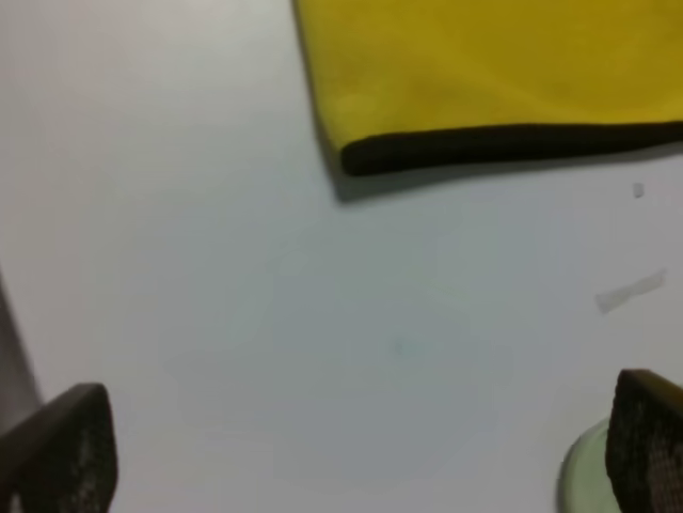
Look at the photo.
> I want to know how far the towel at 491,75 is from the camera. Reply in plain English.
The z-distance from the camera to the towel at 491,75 is 28.8cm.
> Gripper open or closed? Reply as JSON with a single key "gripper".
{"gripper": "open"}
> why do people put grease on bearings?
Grease cuts friction and wear between the moving parts and helps keep out dirt and moisture.
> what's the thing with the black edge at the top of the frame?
yellow cloth, maybe a towel
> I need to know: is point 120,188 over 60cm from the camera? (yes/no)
No
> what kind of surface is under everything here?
It's a smooth, pale grey-white surface, probably a tabletop.
